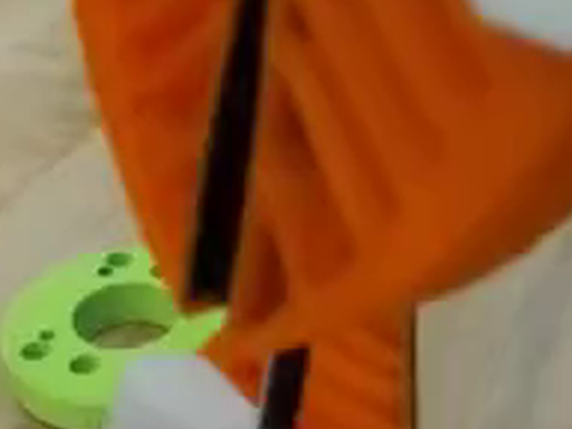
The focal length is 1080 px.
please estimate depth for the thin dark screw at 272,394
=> Around 133 mm.
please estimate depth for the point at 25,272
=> Around 463 mm.
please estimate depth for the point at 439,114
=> Around 105 mm.
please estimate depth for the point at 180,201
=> Around 142 mm.
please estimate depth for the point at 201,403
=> Around 129 mm.
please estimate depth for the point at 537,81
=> Around 95 mm.
